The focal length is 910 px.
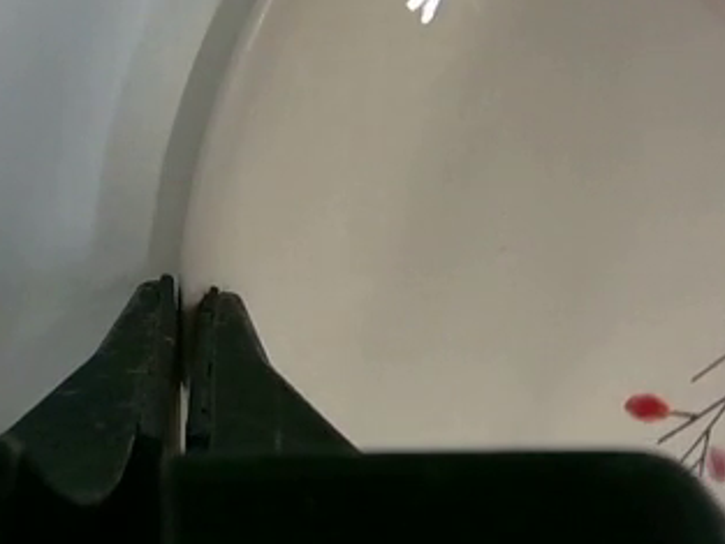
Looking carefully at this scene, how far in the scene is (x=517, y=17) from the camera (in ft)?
0.504

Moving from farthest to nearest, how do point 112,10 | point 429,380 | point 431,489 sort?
point 429,380, point 112,10, point 431,489

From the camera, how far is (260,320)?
157 mm

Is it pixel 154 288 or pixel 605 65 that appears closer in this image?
pixel 154 288

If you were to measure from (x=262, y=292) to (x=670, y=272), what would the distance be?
3.35 inches

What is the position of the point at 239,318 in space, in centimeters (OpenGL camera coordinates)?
(-1.7, -0.6, -12.7)

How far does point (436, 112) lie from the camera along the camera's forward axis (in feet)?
0.506

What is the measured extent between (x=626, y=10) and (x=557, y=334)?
62 millimetres

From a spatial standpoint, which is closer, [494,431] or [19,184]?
[19,184]

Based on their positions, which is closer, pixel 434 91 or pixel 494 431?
pixel 434 91

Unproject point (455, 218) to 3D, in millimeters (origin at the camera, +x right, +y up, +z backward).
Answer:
(16, 10, -164)

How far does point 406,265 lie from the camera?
0.538 ft

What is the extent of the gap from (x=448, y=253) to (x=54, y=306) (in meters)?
0.070

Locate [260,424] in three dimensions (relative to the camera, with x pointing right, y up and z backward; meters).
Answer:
(-0.010, -0.015, -0.089)

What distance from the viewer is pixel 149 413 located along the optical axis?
3.63 inches

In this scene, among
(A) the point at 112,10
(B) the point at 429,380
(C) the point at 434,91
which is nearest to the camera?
(A) the point at 112,10

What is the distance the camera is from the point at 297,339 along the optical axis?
16.2 cm

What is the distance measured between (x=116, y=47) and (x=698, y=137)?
0.111 metres

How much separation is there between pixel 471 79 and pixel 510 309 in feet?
0.152

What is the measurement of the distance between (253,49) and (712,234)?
0.340ft

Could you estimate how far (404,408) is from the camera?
17.7cm

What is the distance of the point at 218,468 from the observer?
0.035 m

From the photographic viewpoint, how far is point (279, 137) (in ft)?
0.477
